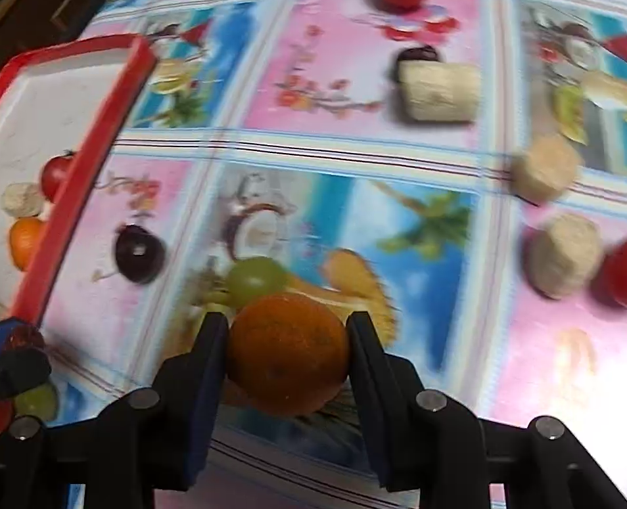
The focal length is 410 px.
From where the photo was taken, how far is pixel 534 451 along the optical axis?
2.55 inches

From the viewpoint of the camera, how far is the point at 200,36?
0.261 m

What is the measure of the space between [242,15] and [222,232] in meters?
0.175

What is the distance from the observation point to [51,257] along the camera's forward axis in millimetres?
209

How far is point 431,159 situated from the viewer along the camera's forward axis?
0.580 ft

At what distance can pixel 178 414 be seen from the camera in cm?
7.7

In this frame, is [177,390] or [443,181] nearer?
[177,390]

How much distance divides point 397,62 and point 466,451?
178 mm

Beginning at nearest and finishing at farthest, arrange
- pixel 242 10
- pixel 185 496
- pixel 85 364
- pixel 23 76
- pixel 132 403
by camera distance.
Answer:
pixel 132 403 < pixel 185 496 < pixel 85 364 < pixel 242 10 < pixel 23 76

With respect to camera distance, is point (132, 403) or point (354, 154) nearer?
point (132, 403)

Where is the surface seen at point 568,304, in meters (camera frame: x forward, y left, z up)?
(0.139, -0.103, -0.022)

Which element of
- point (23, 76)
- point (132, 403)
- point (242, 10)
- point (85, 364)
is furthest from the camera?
point (23, 76)

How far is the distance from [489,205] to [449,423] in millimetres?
116

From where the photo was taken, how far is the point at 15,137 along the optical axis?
28.1 cm

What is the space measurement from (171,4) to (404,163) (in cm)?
26.7

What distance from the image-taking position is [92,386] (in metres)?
0.186

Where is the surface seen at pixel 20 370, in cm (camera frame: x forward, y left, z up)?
(13.1, 12.0, -5.1)

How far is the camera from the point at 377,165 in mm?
183

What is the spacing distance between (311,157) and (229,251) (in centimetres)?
6.1

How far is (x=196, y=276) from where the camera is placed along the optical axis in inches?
7.49

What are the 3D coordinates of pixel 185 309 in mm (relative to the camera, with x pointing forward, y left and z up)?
(186, 61, -27)

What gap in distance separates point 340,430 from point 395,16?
0.745ft

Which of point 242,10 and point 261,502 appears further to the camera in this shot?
point 242,10
